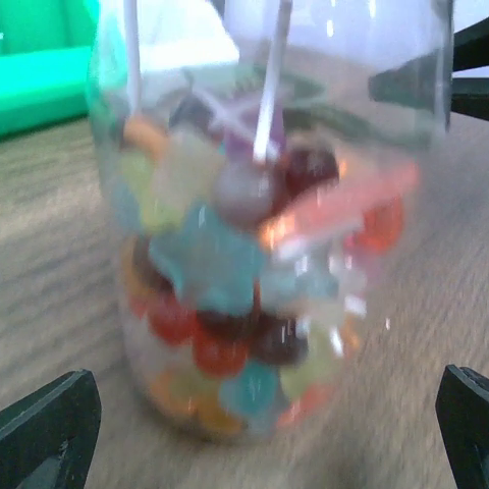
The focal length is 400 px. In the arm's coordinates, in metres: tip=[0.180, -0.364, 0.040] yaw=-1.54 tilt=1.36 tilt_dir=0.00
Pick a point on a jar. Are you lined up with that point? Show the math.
Jar: at (262, 234)
Spot straight below the gripper: (268, 393)
Offset right in the image ≈ -0.007 m
Offset up in the image ≈ 0.003 m
Image right, in the arm's axes = (cos(yaw), sin(yaw)) = (cos(-1.54), sin(-1.54)) = (0.031, -1.000)
Image up, in the arm's axes = (-sin(yaw), cos(yaw)) = (1.000, 0.031)
Move = offset right × image right + offset up × image up = -0.007 × (0.031, -1.000) + 0.003 × (1.000, 0.031) = (0.003, 0.007) m
New position = tip + move = (0.180, -0.364) + (0.003, 0.007) = (0.183, -0.357) m
Length of the move = √(0.003² + 0.007²) = 0.008 m
Lined up (within 0.02 m)? 0.008 < 0.02, so yes
